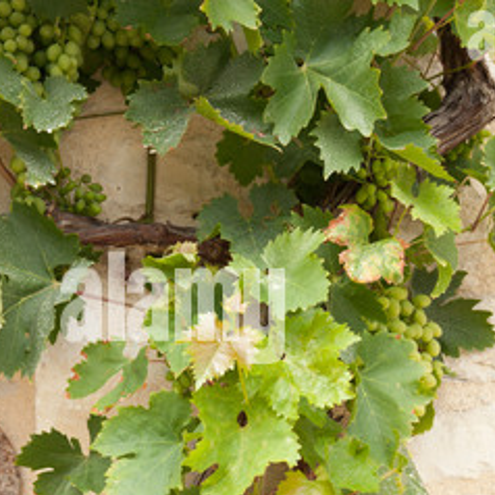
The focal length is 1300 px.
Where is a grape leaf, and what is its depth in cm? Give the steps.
Location: (19, 285)
Opposite edges: (13, 375), (17, 204)
Apparent size = √((17 − 13)² + (375 − 204)²) = 171 px
True size ≈ 15.6 cm
Distance = focal length × true size / apparent size = 1300 × 15.6 / 171 = 118.6 cm
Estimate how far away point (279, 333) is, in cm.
107.9
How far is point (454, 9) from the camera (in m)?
1.17
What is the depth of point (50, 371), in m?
1.32
